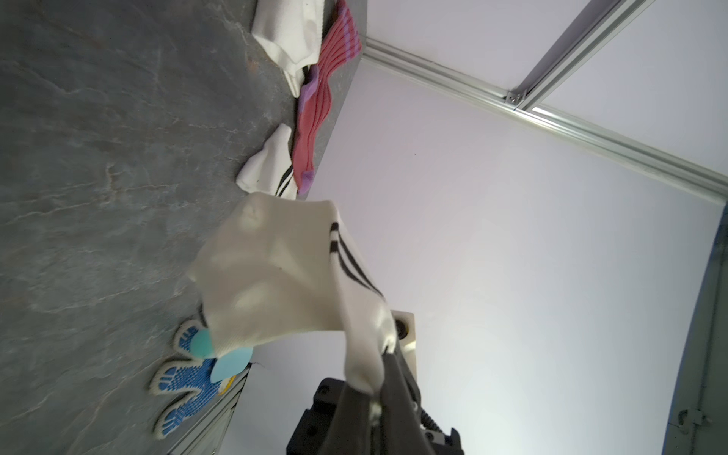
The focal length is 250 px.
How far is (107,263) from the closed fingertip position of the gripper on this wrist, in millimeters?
169

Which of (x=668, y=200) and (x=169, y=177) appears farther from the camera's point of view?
(x=668, y=200)

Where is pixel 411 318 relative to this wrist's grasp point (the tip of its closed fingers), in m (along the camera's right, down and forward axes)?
(0.036, 0.020, 0.108)

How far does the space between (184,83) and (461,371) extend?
25.43 inches

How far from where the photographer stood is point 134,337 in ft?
0.64

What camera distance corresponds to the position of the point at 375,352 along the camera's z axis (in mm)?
81

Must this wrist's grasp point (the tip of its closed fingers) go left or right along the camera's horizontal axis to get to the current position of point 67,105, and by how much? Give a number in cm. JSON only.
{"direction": "left", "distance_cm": 13.1}

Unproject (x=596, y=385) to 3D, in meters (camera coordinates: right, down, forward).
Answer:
(0.511, 0.337, 0.568)

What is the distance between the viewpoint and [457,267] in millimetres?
584

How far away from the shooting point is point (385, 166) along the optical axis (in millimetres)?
586

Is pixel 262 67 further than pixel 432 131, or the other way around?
pixel 432 131

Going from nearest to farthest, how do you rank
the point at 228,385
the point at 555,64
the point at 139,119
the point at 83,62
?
the point at 83,62 → the point at 139,119 → the point at 228,385 → the point at 555,64

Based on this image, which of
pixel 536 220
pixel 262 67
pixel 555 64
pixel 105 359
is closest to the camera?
pixel 105 359

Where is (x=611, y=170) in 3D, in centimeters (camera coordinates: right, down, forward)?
(58.6, -12.1, 61.2)

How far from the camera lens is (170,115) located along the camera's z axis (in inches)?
6.32

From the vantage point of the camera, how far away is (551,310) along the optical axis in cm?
58.2

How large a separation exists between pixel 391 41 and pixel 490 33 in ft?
0.67

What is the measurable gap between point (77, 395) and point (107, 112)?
16.9 centimetres

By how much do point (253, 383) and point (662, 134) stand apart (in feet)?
3.30

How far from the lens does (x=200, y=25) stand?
160mm

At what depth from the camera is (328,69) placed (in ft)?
1.20

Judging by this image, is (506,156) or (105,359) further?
(506,156)

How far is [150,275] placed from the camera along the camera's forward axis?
0.619ft

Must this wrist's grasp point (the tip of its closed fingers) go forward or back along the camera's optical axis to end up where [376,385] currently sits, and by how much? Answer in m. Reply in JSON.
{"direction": "back", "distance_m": 0.022}

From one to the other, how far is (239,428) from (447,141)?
2.440 feet

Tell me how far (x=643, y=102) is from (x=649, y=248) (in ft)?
1.05

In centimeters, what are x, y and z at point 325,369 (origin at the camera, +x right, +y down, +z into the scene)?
(-9.1, 29.4, 55.4)
